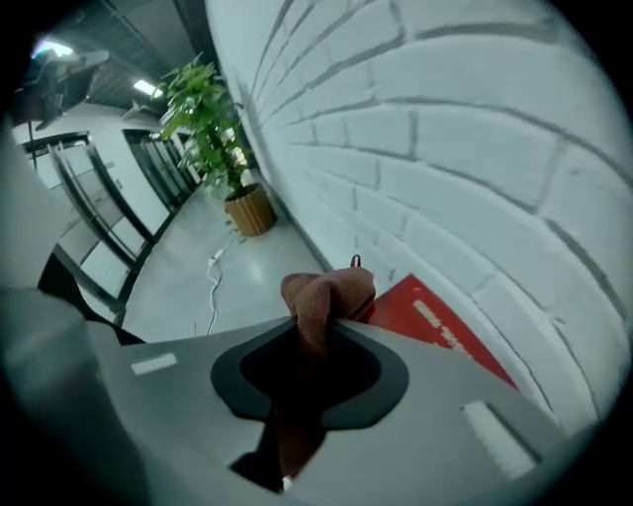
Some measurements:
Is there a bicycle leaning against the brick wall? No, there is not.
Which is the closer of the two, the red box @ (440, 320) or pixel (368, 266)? the red box @ (440, 320)
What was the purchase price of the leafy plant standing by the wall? The photo cannot show that.
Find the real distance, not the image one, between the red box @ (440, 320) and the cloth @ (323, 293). approximately 10.2 cm
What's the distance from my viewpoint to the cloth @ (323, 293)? approximately 10.2 cm
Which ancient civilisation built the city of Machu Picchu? Machu Picchu was built by the Inca civilisation.
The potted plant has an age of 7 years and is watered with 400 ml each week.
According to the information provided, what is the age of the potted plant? 7 years
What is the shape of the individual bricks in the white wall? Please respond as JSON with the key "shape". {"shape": "rectangular"}
